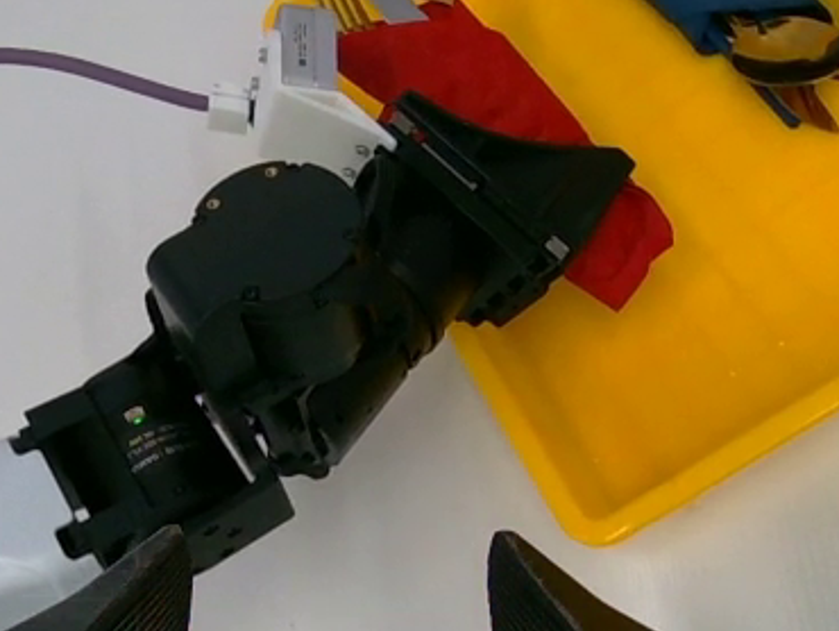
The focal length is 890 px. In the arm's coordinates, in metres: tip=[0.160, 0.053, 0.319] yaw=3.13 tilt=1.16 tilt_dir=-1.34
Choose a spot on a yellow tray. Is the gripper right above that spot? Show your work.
Yellow tray: at (833, 257)
Spot straight below the gripper: (656, 616)
Offset right in the image ≈ 0.090 m
Offset up in the image ≈ 0.163 m
Image right, in the arm's axes = (cos(yaw), sin(yaw)) = (cos(3.13), sin(3.13)) = (-1.000, 0.012)
Image up, in the arm's axes = (-sin(yaw), cos(yaw)) = (-0.012, -1.000)
Move = offset right × image right + offset up × image up = 0.090 × (-1.000, 0.012) + 0.163 × (-0.012, -1.000) = (-0.092, -0.162) m
Goal = tip + move = (0.160, 0.053) + (-0.092, -0.162) = (0.068, -0.109) m
Length of the move = √((-0.092)² + (-0.162)²) = 0.186 m
Lined up (within 0.02 m)? 0.186 ≥ 0.02, so no
